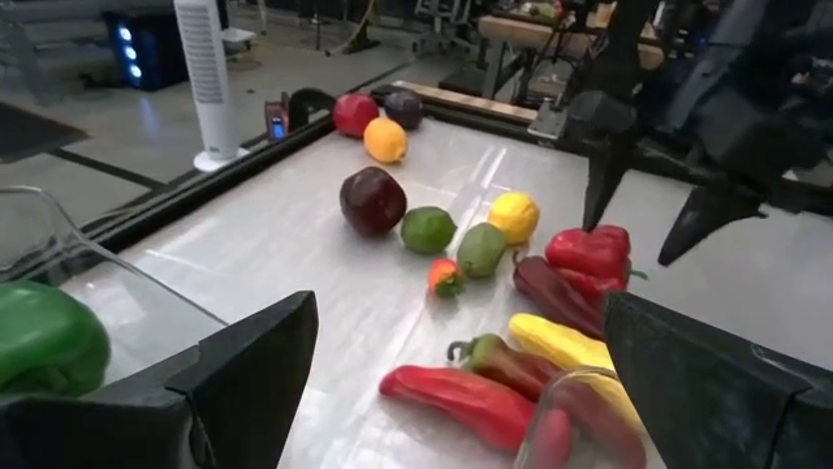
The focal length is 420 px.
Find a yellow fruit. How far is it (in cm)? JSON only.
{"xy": [516, 216], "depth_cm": 43.8}
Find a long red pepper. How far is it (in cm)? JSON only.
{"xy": [462, 395], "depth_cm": 26.4}
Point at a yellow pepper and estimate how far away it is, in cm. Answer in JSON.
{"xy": [569, 348], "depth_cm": 30.9}
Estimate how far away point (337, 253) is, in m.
0.415
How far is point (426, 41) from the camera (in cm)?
473.1
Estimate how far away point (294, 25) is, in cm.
500.7
